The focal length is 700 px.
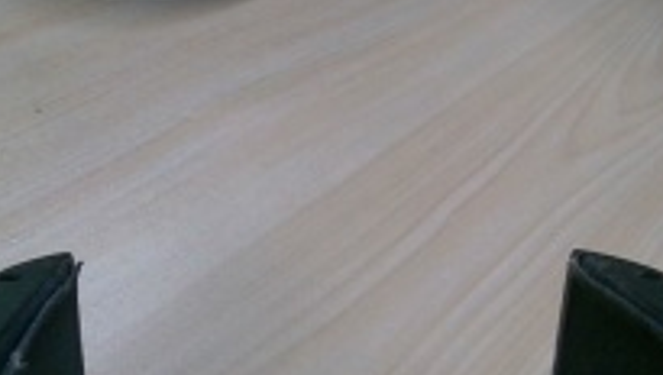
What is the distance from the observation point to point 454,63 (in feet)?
0.80

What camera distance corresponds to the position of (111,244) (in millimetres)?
155

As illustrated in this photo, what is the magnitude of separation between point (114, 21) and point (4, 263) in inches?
3.25

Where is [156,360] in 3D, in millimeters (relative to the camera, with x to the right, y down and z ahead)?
(-37, 37, 143)

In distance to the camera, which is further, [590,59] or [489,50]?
[590,59]

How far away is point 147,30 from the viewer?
19.8 centimetres

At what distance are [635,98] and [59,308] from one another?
24.5cm

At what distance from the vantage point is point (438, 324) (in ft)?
0.58

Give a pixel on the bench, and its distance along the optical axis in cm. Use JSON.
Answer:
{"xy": [247, 189], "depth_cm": 17.9}

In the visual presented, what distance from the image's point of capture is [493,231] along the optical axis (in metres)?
0.20

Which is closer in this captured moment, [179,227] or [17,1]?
[179,227]

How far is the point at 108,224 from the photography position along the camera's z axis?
15.8cm

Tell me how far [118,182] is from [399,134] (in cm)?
8.7

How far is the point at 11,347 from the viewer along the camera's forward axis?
0.07 metres

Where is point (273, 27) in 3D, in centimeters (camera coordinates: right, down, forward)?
(-1.8, -4.9, 21.9)

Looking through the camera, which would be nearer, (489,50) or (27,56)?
(27,56)

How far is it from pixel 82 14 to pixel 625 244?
17.5 centimetres

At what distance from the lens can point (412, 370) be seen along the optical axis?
16.8 centimetres
